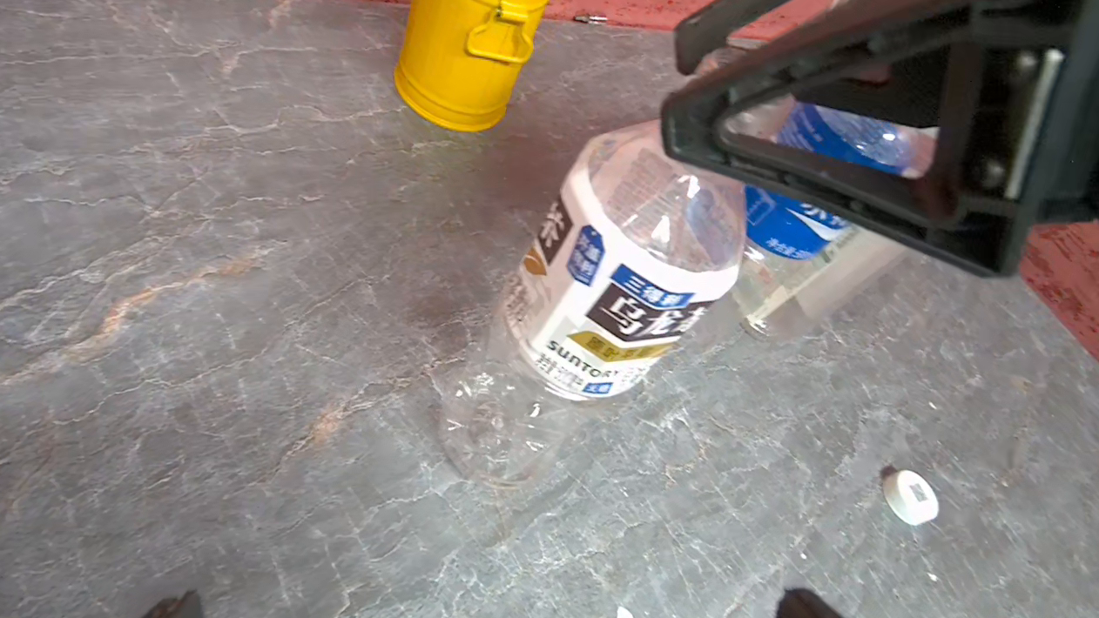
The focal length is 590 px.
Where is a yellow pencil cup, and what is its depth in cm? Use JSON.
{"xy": [476, 13], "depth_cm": 37.7}
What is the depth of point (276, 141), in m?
0.383
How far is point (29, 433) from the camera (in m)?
0.246
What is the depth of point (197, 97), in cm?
38.1
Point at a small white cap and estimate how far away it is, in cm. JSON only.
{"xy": [912, 499], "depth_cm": 37.3}
